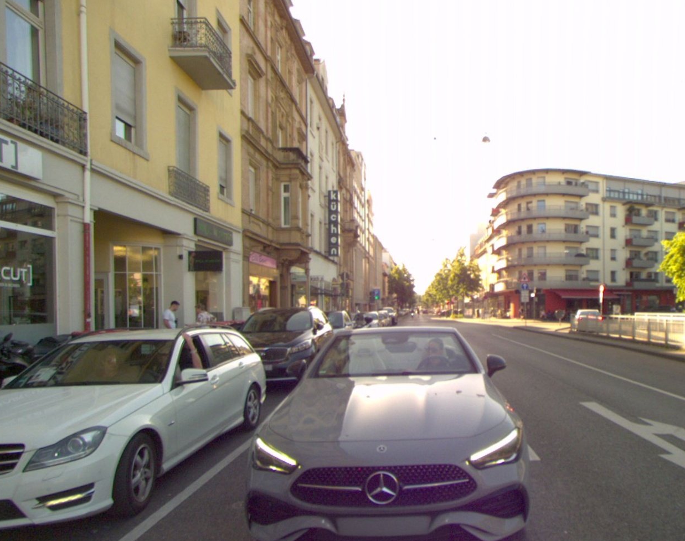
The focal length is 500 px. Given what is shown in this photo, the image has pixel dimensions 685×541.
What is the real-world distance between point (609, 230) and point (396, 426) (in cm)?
6672

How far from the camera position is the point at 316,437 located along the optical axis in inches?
128

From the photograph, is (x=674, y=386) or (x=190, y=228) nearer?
(x=674, y=386)

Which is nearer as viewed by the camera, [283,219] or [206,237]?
[206,237]

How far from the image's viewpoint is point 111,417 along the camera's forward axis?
14.3 feet

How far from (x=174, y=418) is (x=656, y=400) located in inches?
303

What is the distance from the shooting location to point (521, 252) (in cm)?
6086

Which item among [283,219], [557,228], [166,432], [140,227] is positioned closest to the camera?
[166,432]

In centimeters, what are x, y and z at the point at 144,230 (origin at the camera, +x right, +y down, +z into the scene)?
(-517, -102, 1491)

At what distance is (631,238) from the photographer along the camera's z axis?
60.4m

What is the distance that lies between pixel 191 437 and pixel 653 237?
72500 millimetres

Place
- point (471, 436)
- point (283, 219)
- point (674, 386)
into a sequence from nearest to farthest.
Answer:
1. point (471, 436)
2. point (674, 386)
3. point (283, 219)

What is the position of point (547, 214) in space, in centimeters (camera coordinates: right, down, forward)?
(2459, -670, 5738)

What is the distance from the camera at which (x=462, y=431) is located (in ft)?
10.2

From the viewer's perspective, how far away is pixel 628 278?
2392 inches

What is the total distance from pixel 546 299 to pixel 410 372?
5752 centimetres

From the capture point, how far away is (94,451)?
3.87 metres

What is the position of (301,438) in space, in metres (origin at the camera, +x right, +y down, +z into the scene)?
(-0.24, 1.10, 3.30)

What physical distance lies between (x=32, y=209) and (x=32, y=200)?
0.49 ft

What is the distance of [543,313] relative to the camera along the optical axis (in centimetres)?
5672

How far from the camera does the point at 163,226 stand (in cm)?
1433

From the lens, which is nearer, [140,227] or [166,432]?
[166,432]

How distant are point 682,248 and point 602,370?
2398 centimetres
